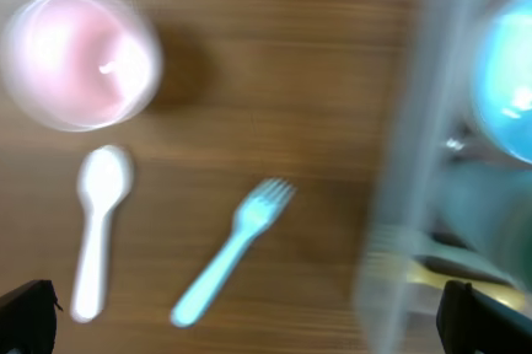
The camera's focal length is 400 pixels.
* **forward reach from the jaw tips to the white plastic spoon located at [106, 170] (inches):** 8.3
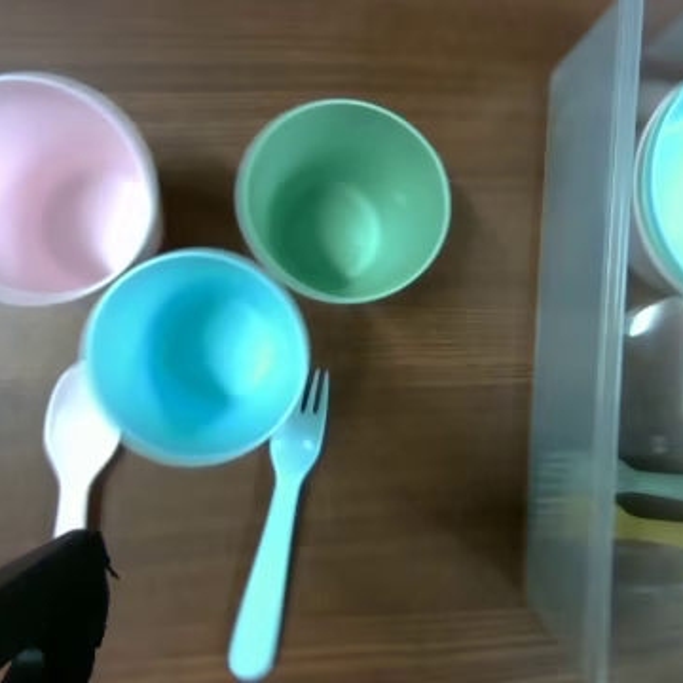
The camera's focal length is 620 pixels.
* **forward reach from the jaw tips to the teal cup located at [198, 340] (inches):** 7.8
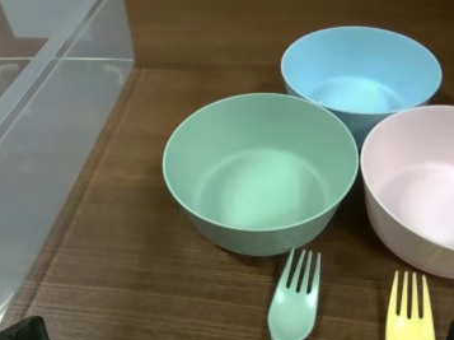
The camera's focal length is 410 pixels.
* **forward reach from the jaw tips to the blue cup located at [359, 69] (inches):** 12.4
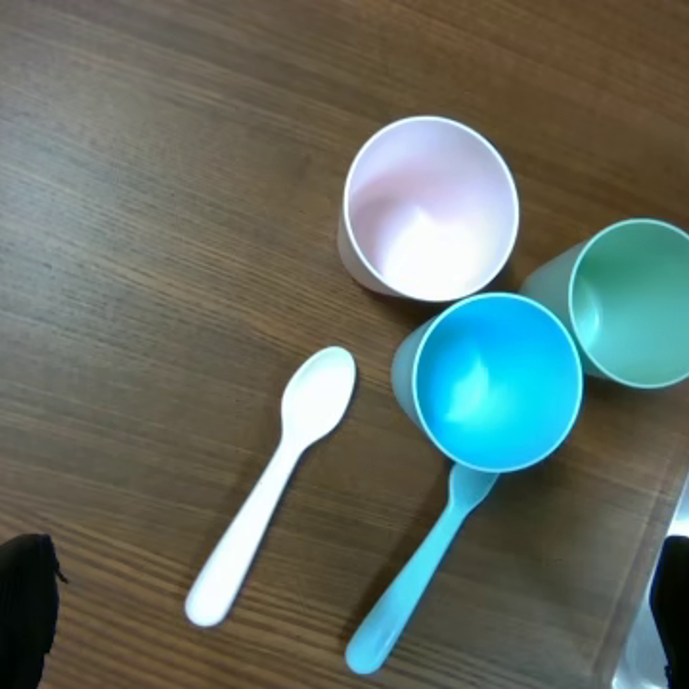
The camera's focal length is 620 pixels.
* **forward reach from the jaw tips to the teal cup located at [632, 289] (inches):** 9.6
